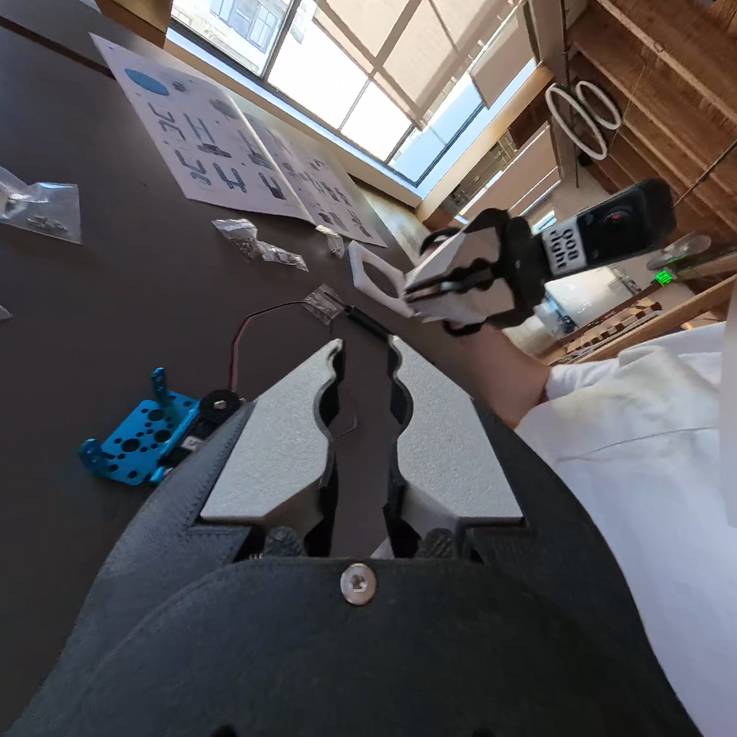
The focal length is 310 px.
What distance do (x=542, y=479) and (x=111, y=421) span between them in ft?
0.705

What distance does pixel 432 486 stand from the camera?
0.069 m

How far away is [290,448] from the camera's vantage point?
7.9 centimetres

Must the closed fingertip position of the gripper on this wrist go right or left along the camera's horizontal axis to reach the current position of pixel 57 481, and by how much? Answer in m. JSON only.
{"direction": "left", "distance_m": 0.150}

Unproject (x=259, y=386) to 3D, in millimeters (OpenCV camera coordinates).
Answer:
(-90, 15, 256)

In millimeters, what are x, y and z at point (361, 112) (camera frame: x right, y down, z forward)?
(-100, -3428, 4137)

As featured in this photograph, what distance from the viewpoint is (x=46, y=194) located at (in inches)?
8.27

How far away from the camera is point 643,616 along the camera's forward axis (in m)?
0.177

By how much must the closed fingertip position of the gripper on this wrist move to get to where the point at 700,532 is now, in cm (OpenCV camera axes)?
(19.6, 11.1, 3.0)

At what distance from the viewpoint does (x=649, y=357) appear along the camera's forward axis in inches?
11.53

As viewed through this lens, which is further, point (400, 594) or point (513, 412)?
point (513, 412)

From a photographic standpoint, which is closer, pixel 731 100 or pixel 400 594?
pixel 400 594

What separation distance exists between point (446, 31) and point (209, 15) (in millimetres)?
2798

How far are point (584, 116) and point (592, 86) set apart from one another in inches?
15.85

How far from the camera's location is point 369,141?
4.605 m

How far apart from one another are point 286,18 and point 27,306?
425.6cm

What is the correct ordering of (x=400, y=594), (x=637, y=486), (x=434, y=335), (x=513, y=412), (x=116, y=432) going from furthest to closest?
(x=434, y=335) > (x=513, y=412) > (x=637, y=486) > (x=116, y=432) > (x=400, y=594)

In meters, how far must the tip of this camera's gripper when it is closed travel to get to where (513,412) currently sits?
0.370

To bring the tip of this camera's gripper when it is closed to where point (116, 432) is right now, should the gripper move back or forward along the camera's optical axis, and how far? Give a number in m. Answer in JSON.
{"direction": "forward", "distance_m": 0.021}

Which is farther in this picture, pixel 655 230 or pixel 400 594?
pixel 655 230

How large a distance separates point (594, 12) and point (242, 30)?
4468 millimetres

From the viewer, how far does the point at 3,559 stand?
12.7 centimetres

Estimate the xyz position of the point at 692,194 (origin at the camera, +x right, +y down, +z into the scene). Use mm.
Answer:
(4887, -2624, 4661)

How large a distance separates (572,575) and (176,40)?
3.872m

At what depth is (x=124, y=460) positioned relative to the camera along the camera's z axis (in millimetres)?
167

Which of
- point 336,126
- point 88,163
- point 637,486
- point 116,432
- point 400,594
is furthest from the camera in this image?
point 336,126

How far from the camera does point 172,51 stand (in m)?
2.392
